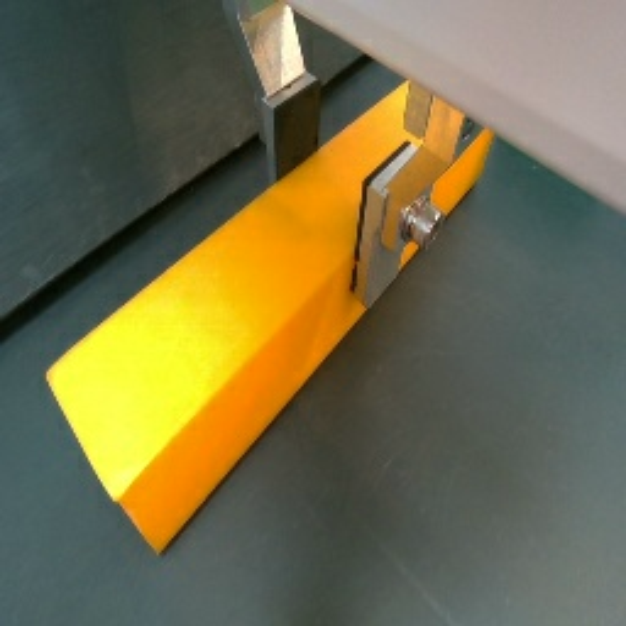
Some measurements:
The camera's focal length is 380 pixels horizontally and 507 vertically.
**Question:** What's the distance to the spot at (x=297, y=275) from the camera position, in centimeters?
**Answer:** 11.9 centimetres

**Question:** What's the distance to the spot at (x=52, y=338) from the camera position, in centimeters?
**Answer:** 16.0 centimetres

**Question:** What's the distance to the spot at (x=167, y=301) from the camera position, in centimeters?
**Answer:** 11.2 centimetres

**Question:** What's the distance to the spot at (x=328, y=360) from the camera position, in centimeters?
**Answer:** 15.4 centimetres

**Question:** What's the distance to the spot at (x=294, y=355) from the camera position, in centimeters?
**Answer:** 12.4 centimetres

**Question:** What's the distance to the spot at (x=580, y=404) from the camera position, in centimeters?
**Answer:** 14.3 centimetres

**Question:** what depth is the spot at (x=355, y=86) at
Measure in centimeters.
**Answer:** 26.2 centimetres

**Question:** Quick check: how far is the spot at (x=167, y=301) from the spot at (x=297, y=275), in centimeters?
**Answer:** 3.9 centimetres

